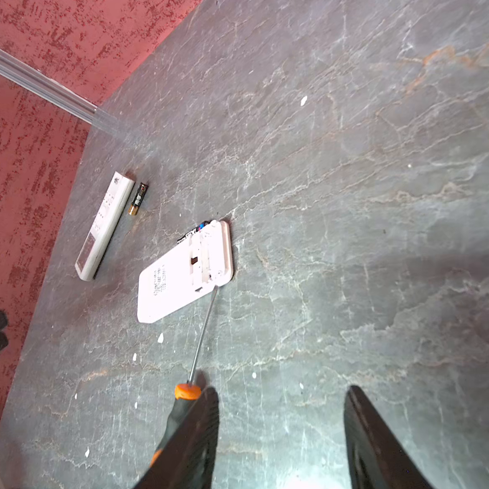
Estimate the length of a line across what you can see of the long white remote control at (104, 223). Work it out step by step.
True size ≈ 15.3 cm
Edges: (80, 278), (125, 177)
Apparent size = sqrt((125 - 80)^2 + (278 - 177)^2) = 111 px
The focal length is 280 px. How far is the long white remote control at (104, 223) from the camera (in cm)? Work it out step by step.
Depth = focal length * true size / apparent size = 280 * 15.3 / 111 = 38.6 cm
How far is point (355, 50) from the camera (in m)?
0.211
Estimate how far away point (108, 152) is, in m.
0.548
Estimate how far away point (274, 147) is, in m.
0.241
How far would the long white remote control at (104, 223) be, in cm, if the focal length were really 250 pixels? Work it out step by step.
Depth = focal length * true size / apparent size = 250 * 15.3 / 111 = 34.5 cm
